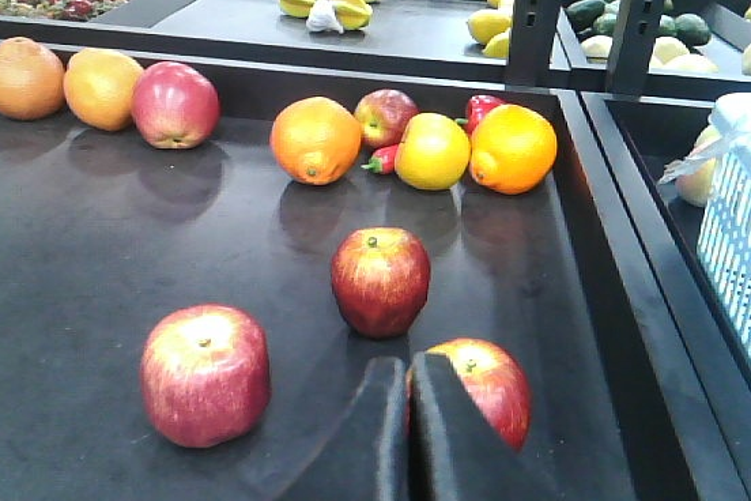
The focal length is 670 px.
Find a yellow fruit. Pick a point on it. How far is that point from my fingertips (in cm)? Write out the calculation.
Where the fingertips would meet: at (407, 400), depth ≈ 12.0 cm
Yellow fruit: at (433, 150), depth ≈ 69.6 cm
Forward = object depth - fingertip depth = 69.6 - 12.0 = 57.6 cm
Right of the fingertips ≈ 2.8 cm
Down from the fingertips ≈ -11.5 cm
Distance = √(forward² + right² + down²) = √(57.6² + 2.8² + (-11.5)²) = 58.8 cm
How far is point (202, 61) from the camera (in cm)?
87.0
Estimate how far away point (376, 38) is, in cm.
126.9
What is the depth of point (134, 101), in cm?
76.3
